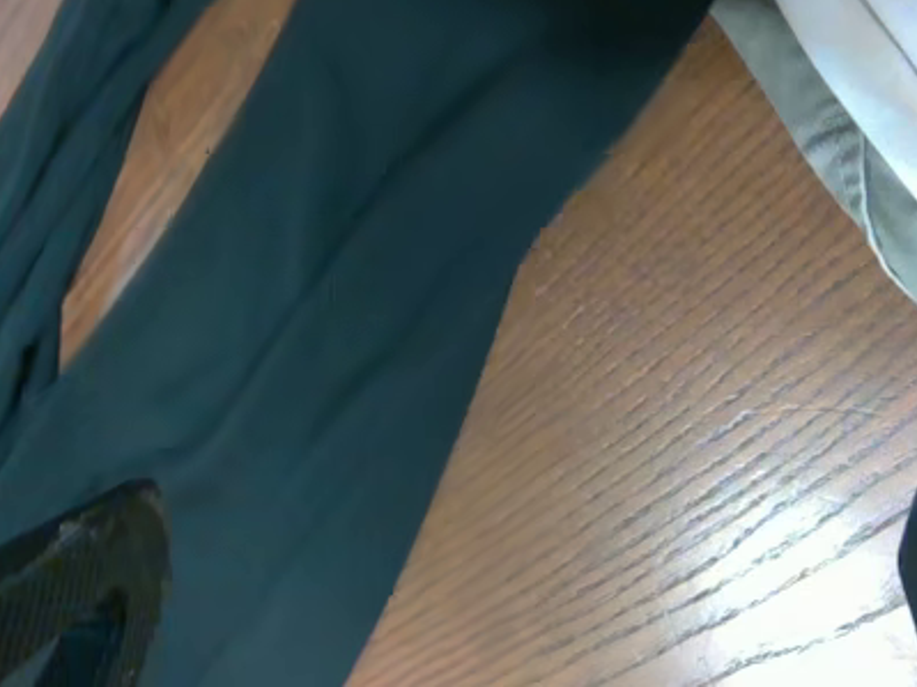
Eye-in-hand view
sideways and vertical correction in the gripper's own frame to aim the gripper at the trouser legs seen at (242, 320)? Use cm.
10.8 left; 6.0 down
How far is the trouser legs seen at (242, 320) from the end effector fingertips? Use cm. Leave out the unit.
21.0
